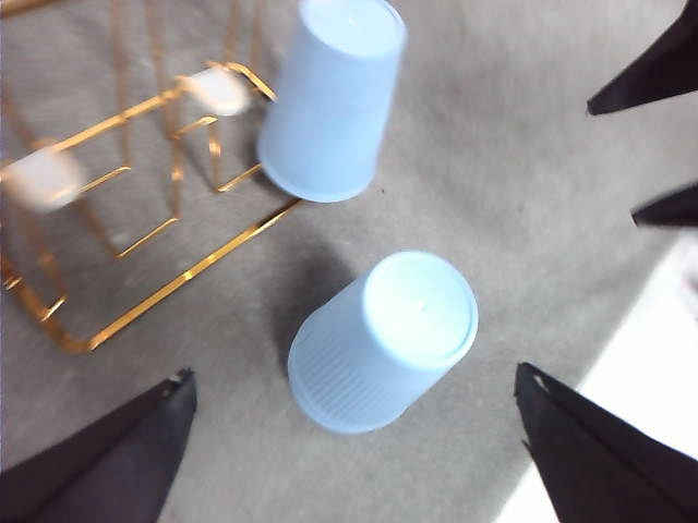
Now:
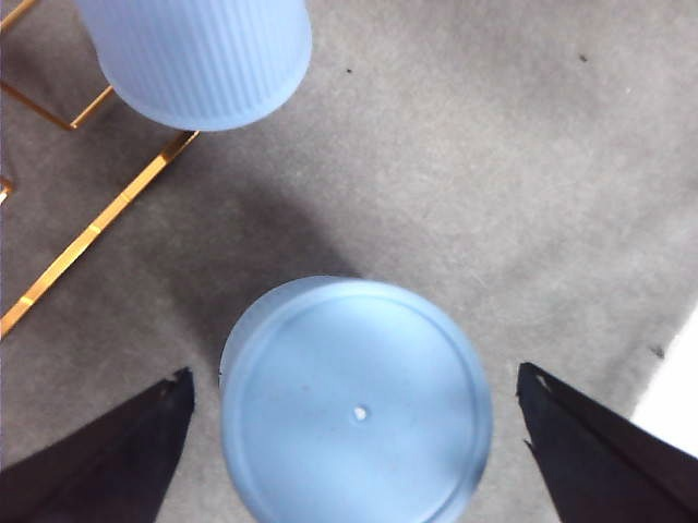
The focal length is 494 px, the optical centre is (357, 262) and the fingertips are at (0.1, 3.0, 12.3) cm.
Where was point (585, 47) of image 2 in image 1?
[522, 202]
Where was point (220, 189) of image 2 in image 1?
[299, 243]
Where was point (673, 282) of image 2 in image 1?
[576, 350]
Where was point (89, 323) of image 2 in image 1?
[205, 308]
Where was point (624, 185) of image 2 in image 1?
[545, 285]
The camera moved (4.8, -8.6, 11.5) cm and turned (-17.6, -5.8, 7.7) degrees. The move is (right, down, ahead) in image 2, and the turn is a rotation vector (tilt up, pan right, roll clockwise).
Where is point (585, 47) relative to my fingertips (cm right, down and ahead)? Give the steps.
Same point in image 1: (522, 202)
Lens distortion: small
With the camera's turn undone = (522, 202) rotated by (17.6, 5.8, -7.7) degrees = (578, 1)
Shift in y = 1 - 47 = -46 px
Pixels from centre = 1 - 262 = -261 px
Depth = (focal length * move down - pixels from centre * move ahead) / shift = (494 * (-8.6) - (-261) * 11.5) / (-46) = (-4248.4 - (-3001.5)) / (-46) = -1246.9 / (-46) = 27.1 cm
Right of the camera ~ 12.4 cm
Down from the camera ~ -11.8 cm
Offset = (right, down, depth) - fingertips = (12.4, -11.8, 27.1) - (0.1, 3.0, 12.3) = (12.3, -14.8, 14.8) cm
Between the fingers? no
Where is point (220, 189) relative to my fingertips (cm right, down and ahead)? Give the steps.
Same point in image 1: (299, 243)
Lens distortion: small
With the camera's turn undone = (299, 243) rotated by (17.6, 5.8, -7.7) degrees = (335, 90)
Shift in x = 335 - 220 = 115 px
Pixels from centre = 335 - 357 = -22 px
Depth = (focal length * move right - pixels from centre * move ahead) / shift = (494 * 4.8 - (-22) * 11.5) / 115 = (2371.2 - (-253)) / 115 = 2624.2 / 115 = 22.8 cm
Right of the camera = (x - centre x) * depth / focal length = (220 - 357) * 22.8 / 494 = -6.3 cm
Down from the camera = (y - centre y) * depth / focal length = (189 - 262) * 22.8 / 494 = -3.4 cm
Offset = (right, down, depth) - fingertips = (-6.3, -3.4, 22.8) - (0.1, 3.0, 12.3) = (-6.4, -6.4, 10.5) cm
Between the fingers? no
